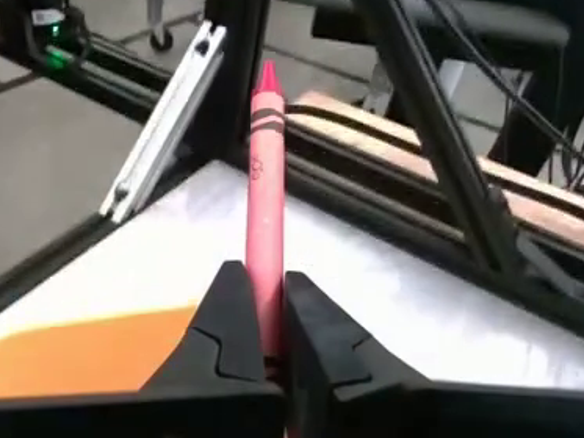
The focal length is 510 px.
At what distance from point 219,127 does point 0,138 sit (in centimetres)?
138.4

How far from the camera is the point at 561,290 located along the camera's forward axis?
0.328 meters

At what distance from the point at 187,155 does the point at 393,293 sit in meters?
0.182

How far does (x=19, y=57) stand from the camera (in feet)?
1.457

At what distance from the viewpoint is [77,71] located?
43.1 centimetres

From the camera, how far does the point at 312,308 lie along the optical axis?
0.279 ft

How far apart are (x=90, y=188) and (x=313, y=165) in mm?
1130

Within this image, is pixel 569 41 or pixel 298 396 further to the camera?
pixel 569 41

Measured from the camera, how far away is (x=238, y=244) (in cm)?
32.9

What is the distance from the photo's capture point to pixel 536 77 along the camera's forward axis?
70.4cm

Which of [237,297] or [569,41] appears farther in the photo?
[569,41]

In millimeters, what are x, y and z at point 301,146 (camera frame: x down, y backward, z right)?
(-59, -413, 6)

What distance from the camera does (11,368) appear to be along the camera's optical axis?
0.591 feet

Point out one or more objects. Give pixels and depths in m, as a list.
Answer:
- yellow tray (72,349): 0.195 m
- red crayon (263,161): 0.117 m

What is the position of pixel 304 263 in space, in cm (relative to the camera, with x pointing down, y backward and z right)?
(2.8, -33.0, 0.7)

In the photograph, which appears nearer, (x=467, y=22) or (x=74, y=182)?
(x=467, y=22)

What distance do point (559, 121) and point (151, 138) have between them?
574 millimetres

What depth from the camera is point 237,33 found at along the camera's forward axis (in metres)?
0.335
